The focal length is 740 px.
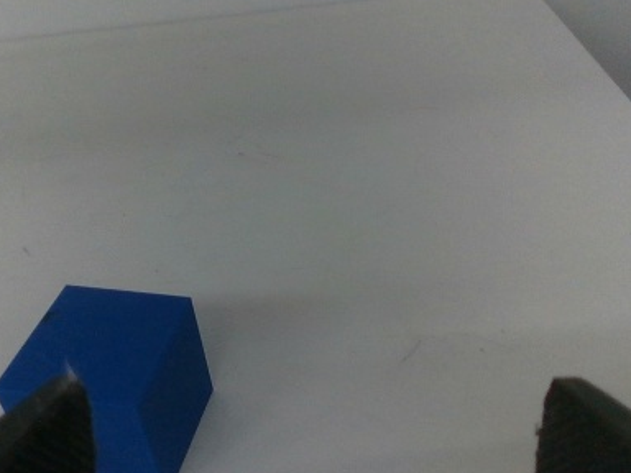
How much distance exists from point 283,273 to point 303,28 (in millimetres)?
284

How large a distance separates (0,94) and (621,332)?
0.43 m

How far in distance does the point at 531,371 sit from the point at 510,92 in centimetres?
22.2

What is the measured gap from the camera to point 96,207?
1.284 ft

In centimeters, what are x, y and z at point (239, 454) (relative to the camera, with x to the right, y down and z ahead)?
(-2.7, 7.7, 26.2)

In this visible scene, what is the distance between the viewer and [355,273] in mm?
334

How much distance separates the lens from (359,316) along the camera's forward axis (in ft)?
1.02

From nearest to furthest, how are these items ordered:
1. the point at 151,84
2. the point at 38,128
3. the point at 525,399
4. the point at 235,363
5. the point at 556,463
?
the point at 556,463 → the point at 525,399 → the point at 235,363 → the point at 38,128 → the point at 151,84

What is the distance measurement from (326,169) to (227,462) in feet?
0.62

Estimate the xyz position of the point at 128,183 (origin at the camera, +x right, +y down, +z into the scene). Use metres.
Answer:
(-0.104, -0.030, 0.408)

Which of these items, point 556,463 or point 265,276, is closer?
point 556,463

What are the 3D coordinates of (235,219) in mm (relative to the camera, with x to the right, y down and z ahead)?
(-40, -9, 373)

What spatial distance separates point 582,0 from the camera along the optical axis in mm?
613

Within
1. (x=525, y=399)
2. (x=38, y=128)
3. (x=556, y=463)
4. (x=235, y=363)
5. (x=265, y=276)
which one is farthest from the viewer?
(x=38, y=128)

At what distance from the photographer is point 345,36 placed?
0.54 metres

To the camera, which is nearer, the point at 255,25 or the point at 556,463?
the point at 556,463

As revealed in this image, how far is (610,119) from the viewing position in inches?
16.54

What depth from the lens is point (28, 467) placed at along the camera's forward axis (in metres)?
0.09

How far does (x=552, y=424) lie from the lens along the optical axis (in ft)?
0.38

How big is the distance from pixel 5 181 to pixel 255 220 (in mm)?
159

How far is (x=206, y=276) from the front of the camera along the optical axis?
1.114 feet

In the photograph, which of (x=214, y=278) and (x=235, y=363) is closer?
(x=235, y=363)

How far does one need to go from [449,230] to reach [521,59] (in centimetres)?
18.7
